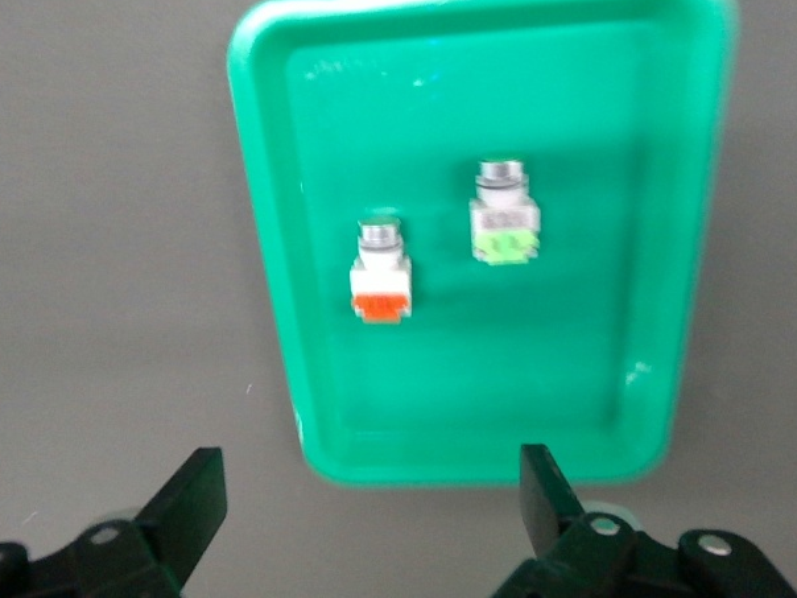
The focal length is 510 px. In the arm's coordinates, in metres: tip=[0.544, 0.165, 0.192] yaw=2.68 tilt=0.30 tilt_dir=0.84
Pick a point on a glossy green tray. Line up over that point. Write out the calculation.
Glossy green tray: pixel (374, 95)
Going straight down, the gripper lands at: (411, 284)
Gap right in the image ~ -0.021 m
Gap up in the image ~ 0.112 m
Image right, in the arm's axes = (cos(yaw), sin(yaw)) = (cos(2.68), sin(2.68)) = (-0.895, 0.445)
Image up, in the arm's axes = (-sin(yaw), cos(yaw)) = (-0.445, -0.895)
Move = gap right * image right + gap up * image up = -0.021 * (-0.895, 0.445) + 0.112 * (-0.445, -0.895) = (-0.031, -0.110) m
Target = tip + move = (0.544, 0.165) + (-0.031, -0.110) = (0.513, 0.055) m
Length of the move = sqrt((-0.031)**2 + (-0.110)**2) = 0.114 m
Lined up to begin with (within 0.02 m)? 0.114 >= 0.02, so no
